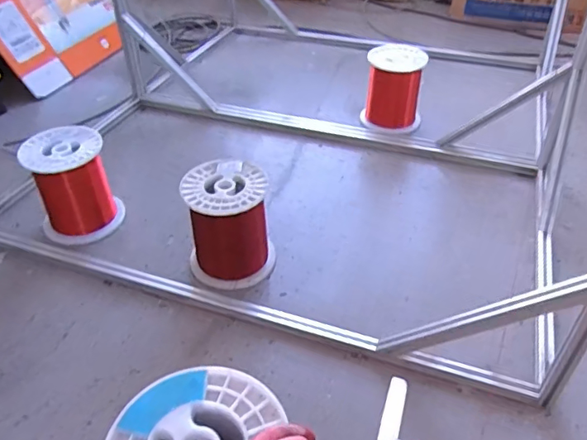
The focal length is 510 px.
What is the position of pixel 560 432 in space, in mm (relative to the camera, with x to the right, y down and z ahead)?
(483, 385, 921)

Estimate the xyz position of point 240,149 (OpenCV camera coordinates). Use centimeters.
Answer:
(-17.6, -23.3, 167.8)

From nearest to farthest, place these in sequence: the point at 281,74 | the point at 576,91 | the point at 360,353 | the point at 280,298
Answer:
the point at 360,353
the point at 280,298
the point at 576,91
the point at 281,74

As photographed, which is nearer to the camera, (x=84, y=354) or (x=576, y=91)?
(x=84, y=354)

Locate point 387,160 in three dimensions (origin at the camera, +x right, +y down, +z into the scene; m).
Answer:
(0.303, -0.191, 1.645)

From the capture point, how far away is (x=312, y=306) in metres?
1.158

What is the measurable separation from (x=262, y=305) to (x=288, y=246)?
0.653 ft

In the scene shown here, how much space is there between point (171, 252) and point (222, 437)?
873mm

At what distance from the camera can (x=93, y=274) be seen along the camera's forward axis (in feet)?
4.007

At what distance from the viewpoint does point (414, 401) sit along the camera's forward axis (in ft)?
3.187

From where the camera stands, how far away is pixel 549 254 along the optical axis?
1.249 metres

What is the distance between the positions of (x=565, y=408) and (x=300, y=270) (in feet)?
2.035

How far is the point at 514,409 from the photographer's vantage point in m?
0.960

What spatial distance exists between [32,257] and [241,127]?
81.1 centimetres

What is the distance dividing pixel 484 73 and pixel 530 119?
29.95 inches

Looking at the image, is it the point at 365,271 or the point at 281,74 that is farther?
the point at 281,74

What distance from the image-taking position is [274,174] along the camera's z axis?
1.549 m

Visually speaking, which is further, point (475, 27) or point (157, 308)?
point (475, 27)

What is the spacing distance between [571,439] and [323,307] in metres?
0.532

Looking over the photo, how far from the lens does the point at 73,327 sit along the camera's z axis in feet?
3.622

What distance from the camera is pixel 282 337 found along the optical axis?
108.6 cm

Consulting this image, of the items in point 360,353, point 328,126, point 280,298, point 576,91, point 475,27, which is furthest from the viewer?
point 475,27

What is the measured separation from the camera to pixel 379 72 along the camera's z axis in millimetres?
1649
